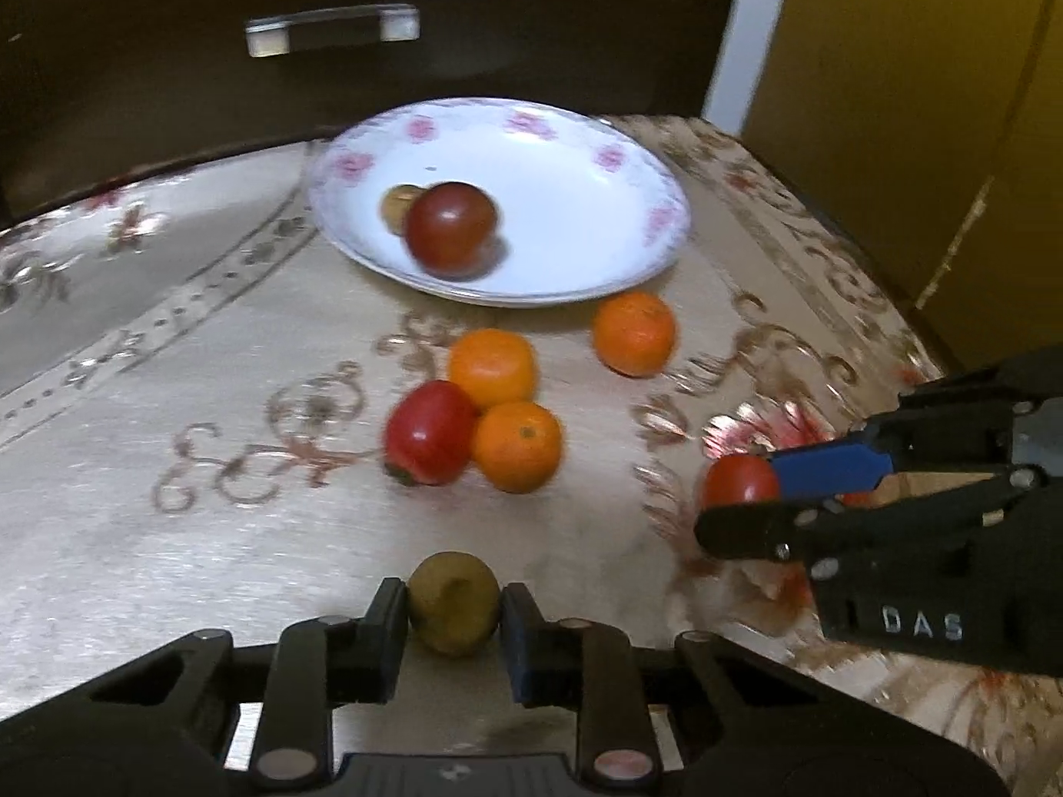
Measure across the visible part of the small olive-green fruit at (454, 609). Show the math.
Physical size ≈ 2.8 cm
Endpoints: (450, 552), (459, 657)
Size in pixels = √((459 − 450)² + (657 − 552)²) = 105 px
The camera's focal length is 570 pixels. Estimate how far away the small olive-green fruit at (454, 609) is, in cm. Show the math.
Distance = focal length × physical size / size in pixels = 570 × 2.8 / 105 = 15.2 cm
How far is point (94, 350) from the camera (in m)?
0.222
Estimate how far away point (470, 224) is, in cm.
21.8
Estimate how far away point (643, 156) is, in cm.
26.7
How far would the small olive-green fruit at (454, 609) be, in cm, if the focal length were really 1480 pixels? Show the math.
Distance = focal length × physical size / size in pixels = 1480 × 2.8 / 105 = 39.5 cm
